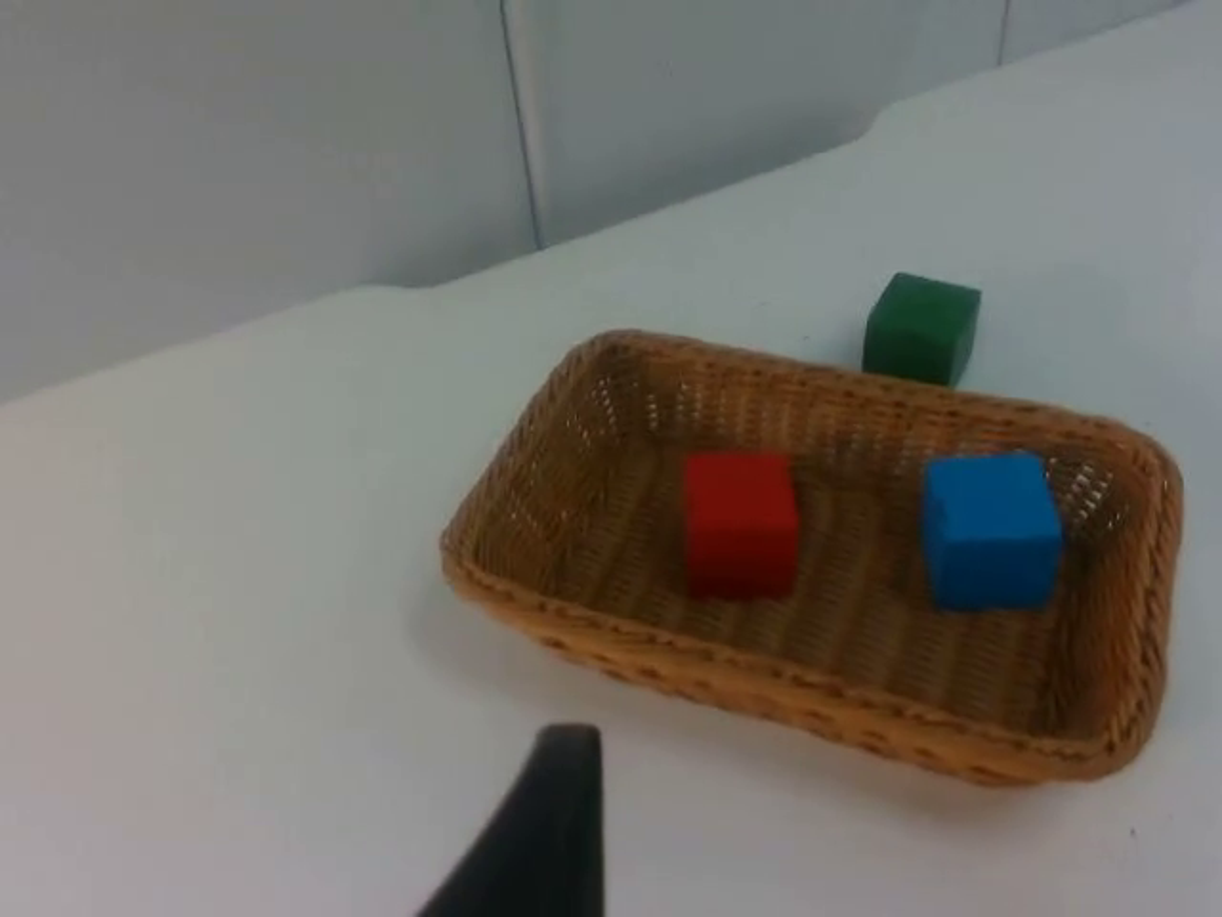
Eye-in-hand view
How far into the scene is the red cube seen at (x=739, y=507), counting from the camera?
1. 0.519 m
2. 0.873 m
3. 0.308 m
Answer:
1.
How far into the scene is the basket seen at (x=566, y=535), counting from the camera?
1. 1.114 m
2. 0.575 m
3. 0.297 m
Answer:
2.
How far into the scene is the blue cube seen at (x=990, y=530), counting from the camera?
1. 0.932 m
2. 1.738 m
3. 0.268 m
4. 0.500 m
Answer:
4.
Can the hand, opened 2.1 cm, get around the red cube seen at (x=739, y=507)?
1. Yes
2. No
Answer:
2.
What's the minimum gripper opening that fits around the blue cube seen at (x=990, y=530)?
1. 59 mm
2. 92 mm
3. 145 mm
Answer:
1.
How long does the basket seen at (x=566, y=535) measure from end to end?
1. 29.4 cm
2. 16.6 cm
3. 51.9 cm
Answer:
1.
